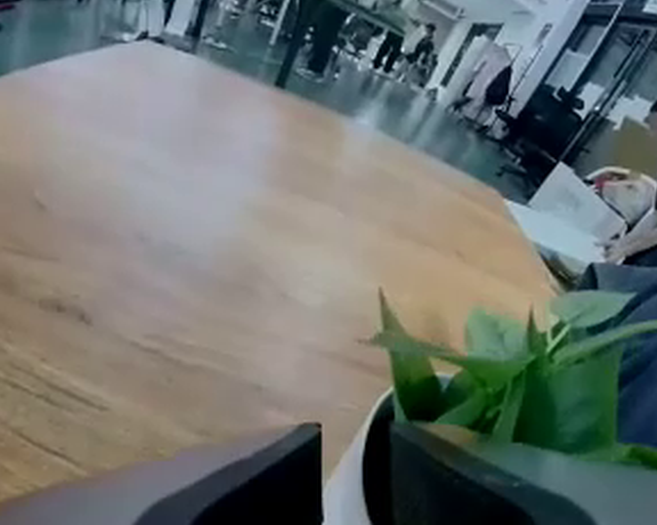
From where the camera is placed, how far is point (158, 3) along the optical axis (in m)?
2.117

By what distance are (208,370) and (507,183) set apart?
3761 millimetres

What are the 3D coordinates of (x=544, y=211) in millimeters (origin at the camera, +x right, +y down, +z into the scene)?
(2005, -481, 2839)

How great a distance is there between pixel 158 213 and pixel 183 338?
148 millimetres

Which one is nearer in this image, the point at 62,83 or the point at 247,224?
the point at 247,224

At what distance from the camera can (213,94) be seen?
61.3cm

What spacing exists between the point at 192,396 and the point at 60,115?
42.6 cm

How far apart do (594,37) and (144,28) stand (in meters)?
5.499

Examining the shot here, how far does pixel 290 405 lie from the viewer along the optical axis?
0.773ft

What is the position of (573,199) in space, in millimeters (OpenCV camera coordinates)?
(2037, -526, 2442)

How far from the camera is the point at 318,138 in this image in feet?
2.092

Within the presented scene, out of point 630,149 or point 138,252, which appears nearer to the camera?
point 138,252

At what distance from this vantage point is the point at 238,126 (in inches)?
21.36

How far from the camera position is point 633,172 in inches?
91.49

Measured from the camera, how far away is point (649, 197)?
83.93 inches

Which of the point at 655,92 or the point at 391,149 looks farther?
the point at 655,92

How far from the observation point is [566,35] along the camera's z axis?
3990mm
